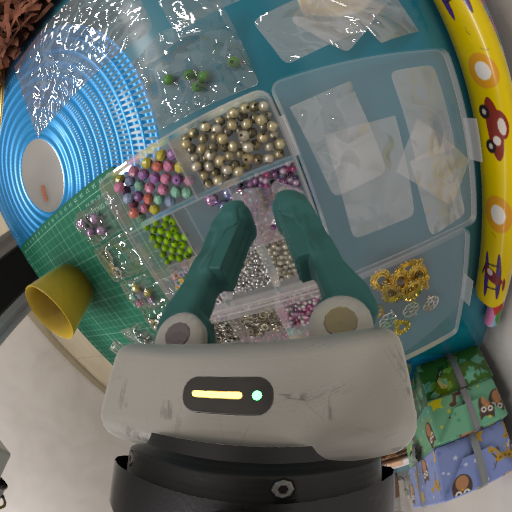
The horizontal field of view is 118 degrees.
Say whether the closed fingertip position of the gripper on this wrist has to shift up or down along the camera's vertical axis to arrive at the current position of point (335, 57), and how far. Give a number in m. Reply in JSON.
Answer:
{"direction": "up", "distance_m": 0.102}

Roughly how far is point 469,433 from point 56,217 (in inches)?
18.90

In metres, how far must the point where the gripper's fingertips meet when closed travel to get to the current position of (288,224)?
0.026

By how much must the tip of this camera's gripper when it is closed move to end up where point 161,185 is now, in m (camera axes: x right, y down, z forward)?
(-0.070, -0.028, 0.040)

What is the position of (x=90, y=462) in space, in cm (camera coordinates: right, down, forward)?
(-169.5, 211.5, 150.9)

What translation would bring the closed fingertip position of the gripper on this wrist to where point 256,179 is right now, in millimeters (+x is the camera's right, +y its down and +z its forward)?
(-4, -28, 32)

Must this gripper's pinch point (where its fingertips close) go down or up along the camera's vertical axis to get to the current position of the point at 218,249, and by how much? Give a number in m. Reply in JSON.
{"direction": "down", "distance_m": 0.018}

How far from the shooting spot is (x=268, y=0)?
9.7cm

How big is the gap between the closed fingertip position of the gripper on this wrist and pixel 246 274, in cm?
8.1

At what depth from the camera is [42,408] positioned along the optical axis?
53.95 inches

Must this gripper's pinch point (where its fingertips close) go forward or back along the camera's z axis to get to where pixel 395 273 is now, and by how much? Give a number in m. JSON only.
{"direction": "forward", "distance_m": 0.046}

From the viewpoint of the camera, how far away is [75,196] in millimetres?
179

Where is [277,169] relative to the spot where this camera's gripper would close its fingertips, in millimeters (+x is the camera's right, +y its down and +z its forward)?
(9, -33, 28)

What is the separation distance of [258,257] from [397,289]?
0.112 meters

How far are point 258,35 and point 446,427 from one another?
1.224ft

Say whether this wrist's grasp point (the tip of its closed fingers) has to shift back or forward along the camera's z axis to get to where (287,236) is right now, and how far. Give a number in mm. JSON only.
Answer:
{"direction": "back", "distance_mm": 25}

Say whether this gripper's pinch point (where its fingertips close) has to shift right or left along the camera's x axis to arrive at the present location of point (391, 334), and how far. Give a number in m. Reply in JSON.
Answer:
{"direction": "right", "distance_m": 0.023}

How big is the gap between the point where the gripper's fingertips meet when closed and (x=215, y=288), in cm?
4.6

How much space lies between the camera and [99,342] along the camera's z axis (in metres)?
0.293

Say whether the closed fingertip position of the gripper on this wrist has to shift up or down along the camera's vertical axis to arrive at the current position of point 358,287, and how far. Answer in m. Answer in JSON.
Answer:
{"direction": "down", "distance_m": 0.030}
